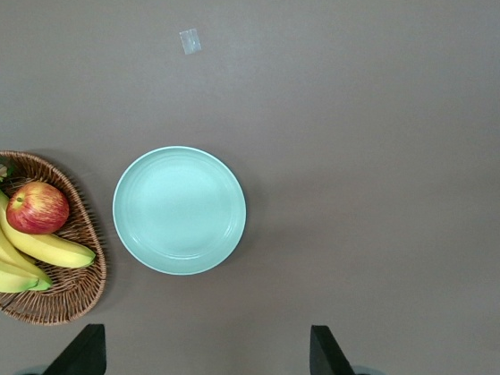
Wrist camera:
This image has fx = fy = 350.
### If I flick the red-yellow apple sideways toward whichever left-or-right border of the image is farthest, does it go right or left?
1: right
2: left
1

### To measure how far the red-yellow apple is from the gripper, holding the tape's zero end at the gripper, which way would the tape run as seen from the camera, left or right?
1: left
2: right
1

